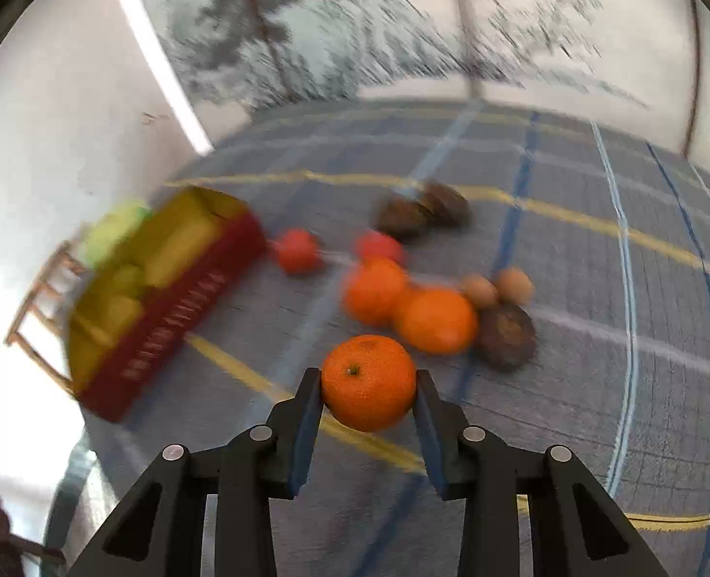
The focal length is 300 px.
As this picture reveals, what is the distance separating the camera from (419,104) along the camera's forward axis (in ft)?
1.47

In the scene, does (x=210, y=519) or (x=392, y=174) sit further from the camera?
(x=392, y=174)

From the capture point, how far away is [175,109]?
2.948 ft

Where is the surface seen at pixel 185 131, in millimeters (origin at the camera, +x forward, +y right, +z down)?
(983, -721, -668)

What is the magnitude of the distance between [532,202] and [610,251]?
84 millimetres

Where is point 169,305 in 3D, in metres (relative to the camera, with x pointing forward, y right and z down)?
(0.204, -0.147, 0.013)

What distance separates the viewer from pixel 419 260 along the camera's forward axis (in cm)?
21.1

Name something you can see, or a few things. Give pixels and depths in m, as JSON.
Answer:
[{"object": "table", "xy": [607, 359], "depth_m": 0.126}]

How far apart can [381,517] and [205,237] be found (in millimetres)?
330

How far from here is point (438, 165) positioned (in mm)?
292

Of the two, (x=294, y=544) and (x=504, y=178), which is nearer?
(x=294, y=544)

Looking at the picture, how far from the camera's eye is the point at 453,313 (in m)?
0.14

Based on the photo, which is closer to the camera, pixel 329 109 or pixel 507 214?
pixel 507 214

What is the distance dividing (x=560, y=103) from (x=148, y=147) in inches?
52.34

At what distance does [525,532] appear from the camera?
8.4cm

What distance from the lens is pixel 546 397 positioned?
12.8cm

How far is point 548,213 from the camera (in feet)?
0.69

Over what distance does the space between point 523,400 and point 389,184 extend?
0.23 m
